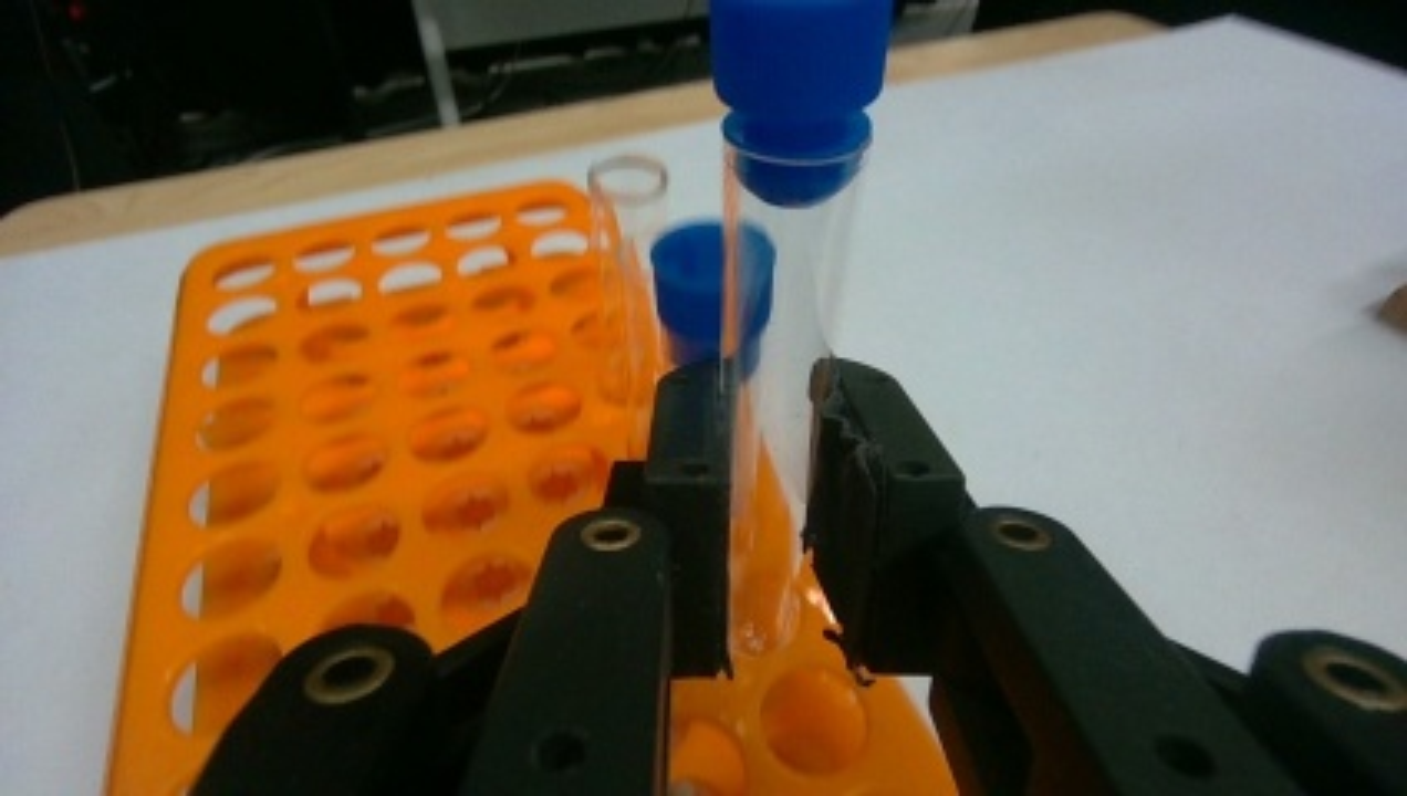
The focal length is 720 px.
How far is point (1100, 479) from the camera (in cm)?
22.0
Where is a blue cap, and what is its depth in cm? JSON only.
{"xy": [798, 48], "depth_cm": 5.6}
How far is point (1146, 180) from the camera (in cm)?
36.1
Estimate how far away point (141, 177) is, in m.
1.266
